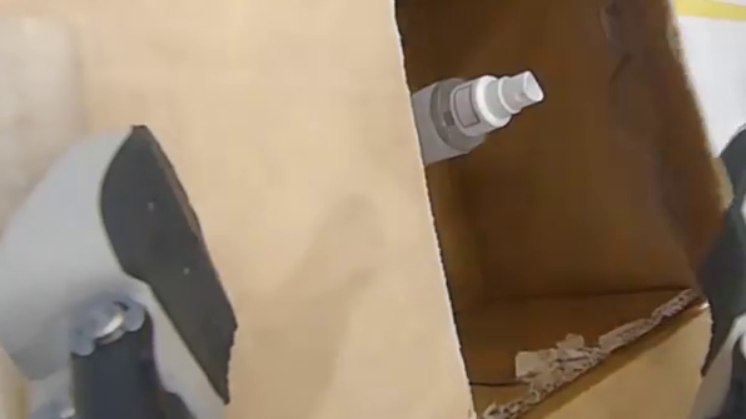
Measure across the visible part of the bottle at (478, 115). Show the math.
True span ≈ 2.9 cm
Edges: (467, 79), (486, 137)
Span in pixels = √((486 - 467)² + (137 - 79)²) = 61 px
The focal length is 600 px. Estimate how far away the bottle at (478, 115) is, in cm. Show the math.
Depth = focal length · true span / span in pixels = 600 · 2.9 / 61 = 28.5 cm
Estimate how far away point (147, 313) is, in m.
0.08
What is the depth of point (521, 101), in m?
0.28
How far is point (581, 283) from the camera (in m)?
0.38
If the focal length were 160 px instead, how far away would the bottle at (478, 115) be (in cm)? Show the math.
Depth = focal length · true span / span in pixels = 160 · 2.9 / 61 = 7.6 cm
